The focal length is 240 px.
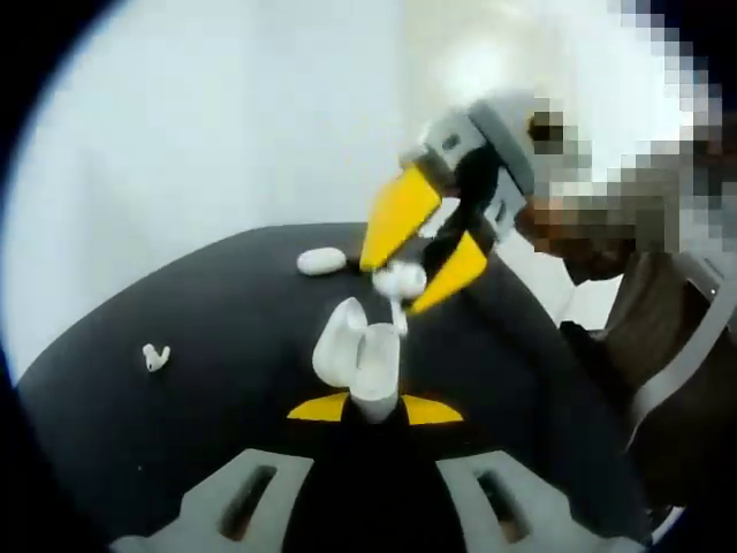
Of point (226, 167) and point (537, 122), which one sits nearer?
point (537, 122)

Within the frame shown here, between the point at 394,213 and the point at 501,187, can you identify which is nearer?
the point at 394,213

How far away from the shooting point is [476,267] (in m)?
0.114

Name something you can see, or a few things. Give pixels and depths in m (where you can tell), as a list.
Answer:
- black table (207, 347): 0.164 m
- loose white earphone (157, 357)
- closed white case (319, 260): 0.297 m
- white charging case (359, 360): 0.110 m

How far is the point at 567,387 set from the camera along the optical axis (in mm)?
113

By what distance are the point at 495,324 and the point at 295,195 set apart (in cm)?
66.8

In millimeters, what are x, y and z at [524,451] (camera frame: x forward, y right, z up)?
(83, 73, -83)

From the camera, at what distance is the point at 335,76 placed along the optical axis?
19.93 inches

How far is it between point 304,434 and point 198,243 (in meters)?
0.654

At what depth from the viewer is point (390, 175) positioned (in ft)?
2.058

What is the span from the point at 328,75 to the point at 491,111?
0.672m

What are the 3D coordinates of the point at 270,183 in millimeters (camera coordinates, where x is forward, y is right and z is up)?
(662, -332, 309)

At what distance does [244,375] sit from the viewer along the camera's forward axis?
0.140 m

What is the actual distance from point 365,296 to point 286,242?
31.8 centimetres

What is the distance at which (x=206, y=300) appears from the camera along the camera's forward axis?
24.5 cm

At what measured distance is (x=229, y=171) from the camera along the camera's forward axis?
56.7 centimetres

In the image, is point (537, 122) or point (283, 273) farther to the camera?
point (283, 273)

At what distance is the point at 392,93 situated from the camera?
52.1 cm
